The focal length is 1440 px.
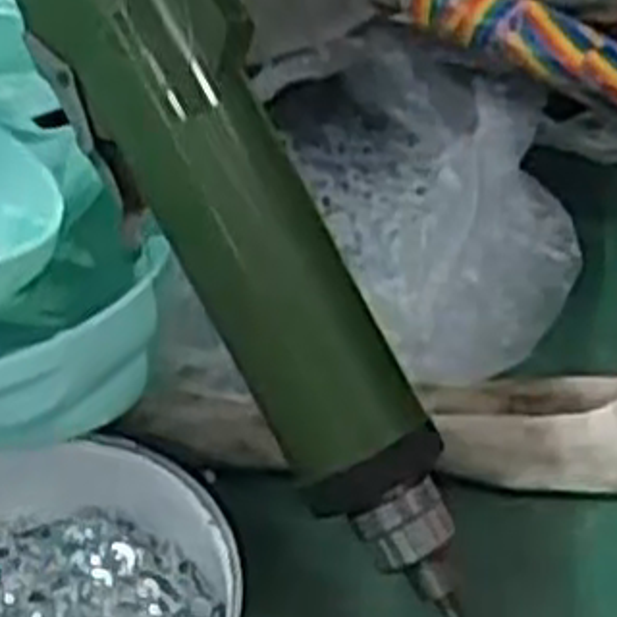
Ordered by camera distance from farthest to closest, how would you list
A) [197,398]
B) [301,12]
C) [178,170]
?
[301,12], [197,398], [178,170]

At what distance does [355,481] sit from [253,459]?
3.57 inches

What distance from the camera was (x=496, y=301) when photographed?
19.11 inches

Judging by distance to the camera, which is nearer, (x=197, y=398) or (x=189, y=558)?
(x=189, y=558)

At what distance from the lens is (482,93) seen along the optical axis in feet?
1.802

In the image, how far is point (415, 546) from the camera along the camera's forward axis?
39.1 centimetres

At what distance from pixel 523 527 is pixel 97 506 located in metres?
0.132

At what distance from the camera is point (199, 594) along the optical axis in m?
0.397

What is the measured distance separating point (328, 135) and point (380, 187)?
4.1 centimetres

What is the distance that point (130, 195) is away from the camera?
1.308 feet

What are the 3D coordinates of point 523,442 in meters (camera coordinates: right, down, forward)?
(0.069, 0.043, 0.463)

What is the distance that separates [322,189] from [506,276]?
10.5 centimetres

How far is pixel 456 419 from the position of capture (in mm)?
466

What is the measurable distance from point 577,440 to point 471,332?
0.050 metres

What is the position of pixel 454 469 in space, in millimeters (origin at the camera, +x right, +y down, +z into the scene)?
(46, 51, 458)

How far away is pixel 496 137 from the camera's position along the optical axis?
495 mm

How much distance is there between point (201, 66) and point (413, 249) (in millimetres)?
100

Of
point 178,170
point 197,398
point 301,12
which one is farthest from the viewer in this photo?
point 301,12

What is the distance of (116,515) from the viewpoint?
0.423 meters

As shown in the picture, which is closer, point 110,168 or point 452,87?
point 110,168

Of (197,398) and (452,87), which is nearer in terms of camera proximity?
(197,398)

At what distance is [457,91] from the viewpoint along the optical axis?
1.813 feet

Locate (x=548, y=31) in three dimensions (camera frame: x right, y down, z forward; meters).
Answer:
(0.085, -0.098, 0.517)
